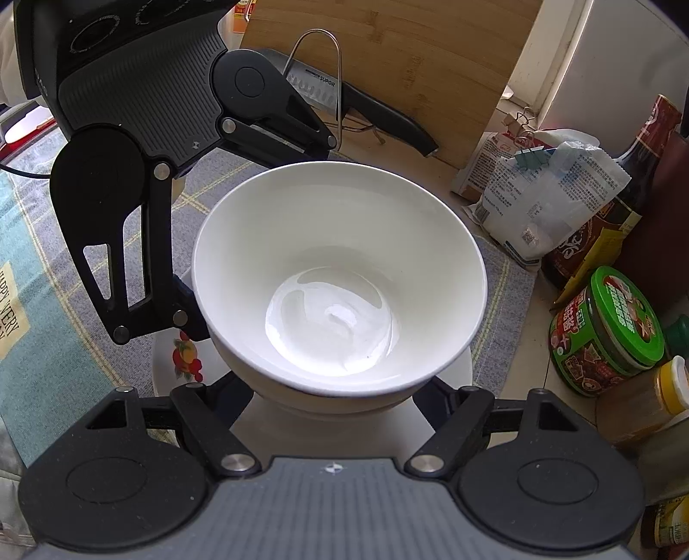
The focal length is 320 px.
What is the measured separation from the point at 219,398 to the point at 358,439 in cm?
9.3

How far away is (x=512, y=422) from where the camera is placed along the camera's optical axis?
0.081 m

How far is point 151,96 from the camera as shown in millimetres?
97

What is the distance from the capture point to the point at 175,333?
16.7 cm

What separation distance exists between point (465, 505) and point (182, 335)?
0.169 meters

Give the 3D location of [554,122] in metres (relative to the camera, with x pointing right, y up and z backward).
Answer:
(0.260, 0.203, -0.270)

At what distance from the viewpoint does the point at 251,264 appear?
130 mm

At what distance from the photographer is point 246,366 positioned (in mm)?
82

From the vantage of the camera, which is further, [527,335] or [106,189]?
[527,335]

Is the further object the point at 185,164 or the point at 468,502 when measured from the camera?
the point at 185,164

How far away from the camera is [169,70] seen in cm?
9.7

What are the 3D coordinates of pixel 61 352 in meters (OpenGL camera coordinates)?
(-0.208, -0.044, -0.176)

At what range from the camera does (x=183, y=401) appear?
8.2 cm

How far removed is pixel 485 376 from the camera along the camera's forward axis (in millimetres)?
215

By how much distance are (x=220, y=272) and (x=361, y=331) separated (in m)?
0.063

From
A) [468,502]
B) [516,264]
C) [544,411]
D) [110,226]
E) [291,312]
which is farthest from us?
[516,264]

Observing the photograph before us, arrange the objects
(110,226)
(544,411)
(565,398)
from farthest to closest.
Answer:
1. (565,398)
2. (110,226)
3. (544,411)

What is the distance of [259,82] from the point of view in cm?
13.1

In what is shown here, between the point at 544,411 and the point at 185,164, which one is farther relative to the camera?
the point at 185,164

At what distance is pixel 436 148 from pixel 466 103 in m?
0.062

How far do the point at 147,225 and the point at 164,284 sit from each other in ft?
0.083

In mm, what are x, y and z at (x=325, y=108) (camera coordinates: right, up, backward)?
(-9, 219, -330)

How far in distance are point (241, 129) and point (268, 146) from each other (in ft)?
0.056
